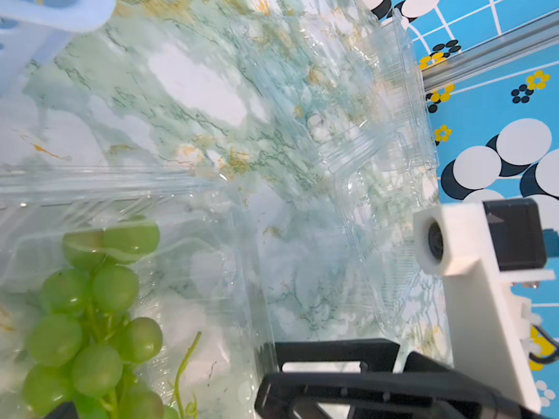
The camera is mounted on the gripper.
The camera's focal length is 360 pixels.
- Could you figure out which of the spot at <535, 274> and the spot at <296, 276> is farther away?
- The spot at <296, 276> sits farther back.
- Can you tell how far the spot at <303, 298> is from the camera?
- Looks like 306mm.
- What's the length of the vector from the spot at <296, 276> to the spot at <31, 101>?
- I'd say 219mm.
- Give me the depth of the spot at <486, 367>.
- Approximately 165mm.
